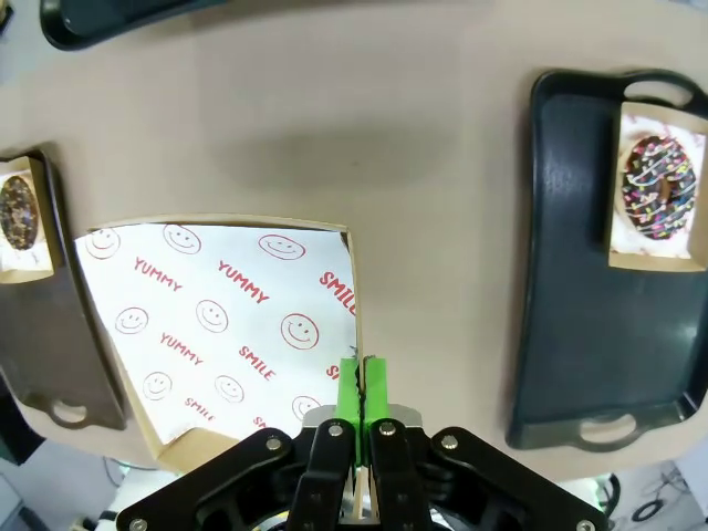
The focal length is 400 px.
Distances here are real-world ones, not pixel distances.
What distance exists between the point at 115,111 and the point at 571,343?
530 mm

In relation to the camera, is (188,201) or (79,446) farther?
(79,446)

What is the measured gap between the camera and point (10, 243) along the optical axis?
367 mm

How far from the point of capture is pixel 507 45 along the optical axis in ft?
0.942

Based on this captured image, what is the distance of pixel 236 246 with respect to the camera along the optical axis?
0.489 feet

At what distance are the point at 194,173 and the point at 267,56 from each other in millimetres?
129

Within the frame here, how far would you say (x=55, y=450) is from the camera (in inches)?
76.22

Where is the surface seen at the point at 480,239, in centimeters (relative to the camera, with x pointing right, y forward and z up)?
(11.4, 35.1, 3.2)

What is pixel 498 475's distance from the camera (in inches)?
3.26

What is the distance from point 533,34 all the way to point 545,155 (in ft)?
0.360

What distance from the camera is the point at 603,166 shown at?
0.308 meters

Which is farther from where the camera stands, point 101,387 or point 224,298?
point 101,387

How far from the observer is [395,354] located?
0.402 m

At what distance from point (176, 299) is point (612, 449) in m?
0.496

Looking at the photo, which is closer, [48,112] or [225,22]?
[225,22]

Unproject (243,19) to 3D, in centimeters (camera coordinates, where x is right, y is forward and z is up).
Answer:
(-9.9, 29.9, 22.9)

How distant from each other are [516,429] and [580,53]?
0.389 m

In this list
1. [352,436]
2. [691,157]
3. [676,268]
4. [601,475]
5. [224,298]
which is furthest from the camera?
[601,475]

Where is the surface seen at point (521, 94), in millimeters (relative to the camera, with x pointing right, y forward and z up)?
(143, 301, 155)

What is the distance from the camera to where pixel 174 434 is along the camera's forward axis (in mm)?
217

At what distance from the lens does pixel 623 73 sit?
0.912 ft

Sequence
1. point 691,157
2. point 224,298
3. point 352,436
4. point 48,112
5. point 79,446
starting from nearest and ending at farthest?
point 352,436 < point 224,298 < point 691,157 < point 48,112 < point 79,446

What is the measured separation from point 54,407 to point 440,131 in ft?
2.219
